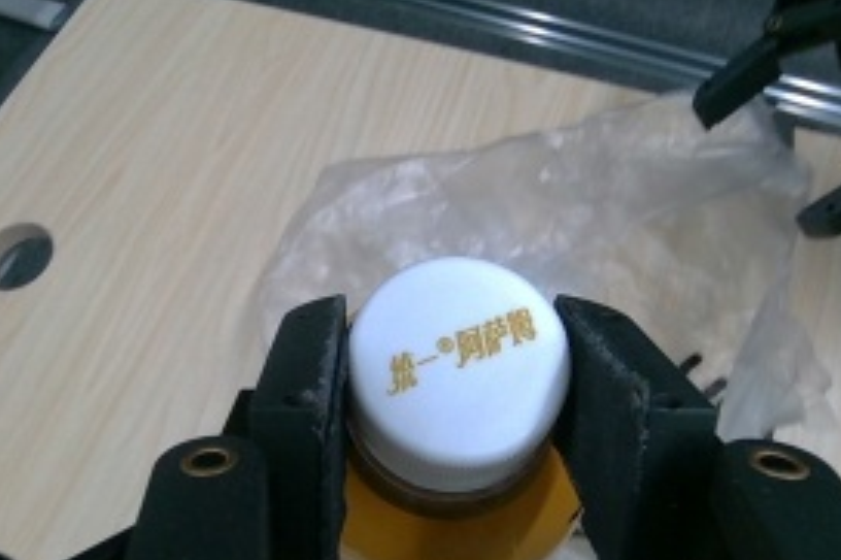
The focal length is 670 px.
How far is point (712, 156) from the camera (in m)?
0.379
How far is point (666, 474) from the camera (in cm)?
7.4
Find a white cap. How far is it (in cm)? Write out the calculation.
Location: (459, 348)
Edge pixels: (459, 258), (459, 493)
Size in the image = 493 - 258 = 235 px
Actual size ~ 3.3 cm
Distance from the camera = focal length * actual size / size in the image = 670 * 3.3 / 235 = 9.4 cm
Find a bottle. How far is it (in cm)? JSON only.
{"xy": [462, 502], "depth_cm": 9.4}
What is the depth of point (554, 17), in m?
1.302
